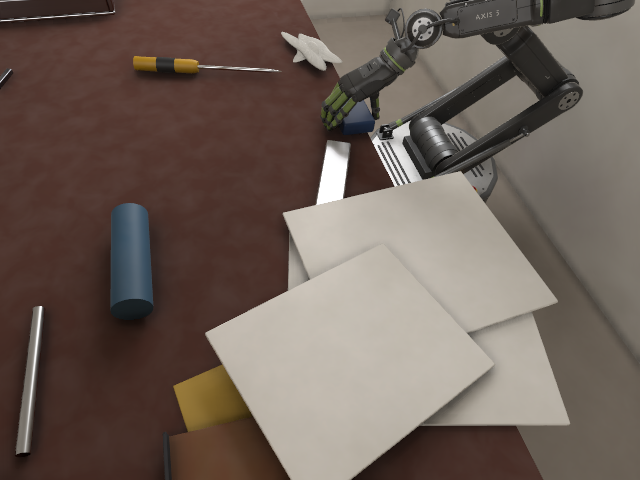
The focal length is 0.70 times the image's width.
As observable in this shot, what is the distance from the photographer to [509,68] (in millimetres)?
1649

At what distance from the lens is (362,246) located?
75.0 centimetres

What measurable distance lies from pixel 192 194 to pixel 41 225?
9.77 inches

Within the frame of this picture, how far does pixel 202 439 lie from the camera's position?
0.557 metres

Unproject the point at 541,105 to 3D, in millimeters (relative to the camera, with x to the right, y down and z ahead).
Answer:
(719, -437, 1478)

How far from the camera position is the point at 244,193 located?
829mm

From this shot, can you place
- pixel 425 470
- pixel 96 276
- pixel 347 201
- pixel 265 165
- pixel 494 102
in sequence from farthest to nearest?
1. pixel 494 102
2. pixel 265 165
3. pixel 347 201
4. pixel 96 276
5. pixel 425 470

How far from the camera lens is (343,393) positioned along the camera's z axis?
0.579 metres

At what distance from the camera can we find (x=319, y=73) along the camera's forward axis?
1.082 metres

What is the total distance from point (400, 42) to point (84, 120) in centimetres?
64.3

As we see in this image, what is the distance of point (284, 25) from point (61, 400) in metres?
1.024

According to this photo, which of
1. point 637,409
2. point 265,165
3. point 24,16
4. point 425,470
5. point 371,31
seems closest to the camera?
point 425,470

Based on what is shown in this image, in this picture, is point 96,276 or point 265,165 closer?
point 96,276

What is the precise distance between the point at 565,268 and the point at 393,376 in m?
1.461

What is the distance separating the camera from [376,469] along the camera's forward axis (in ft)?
1.837

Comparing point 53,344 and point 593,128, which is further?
point 593,128

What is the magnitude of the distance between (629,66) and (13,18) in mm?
1733

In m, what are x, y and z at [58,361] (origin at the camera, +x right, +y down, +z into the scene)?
(-0.354, 0.165, 0.617)

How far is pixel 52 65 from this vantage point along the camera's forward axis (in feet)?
3.388

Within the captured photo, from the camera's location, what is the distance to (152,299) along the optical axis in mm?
651

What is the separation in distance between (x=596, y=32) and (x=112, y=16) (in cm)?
148.2

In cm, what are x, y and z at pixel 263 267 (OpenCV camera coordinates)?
(-9.1, 4.4, 73.2)

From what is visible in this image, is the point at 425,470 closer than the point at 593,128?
Yes
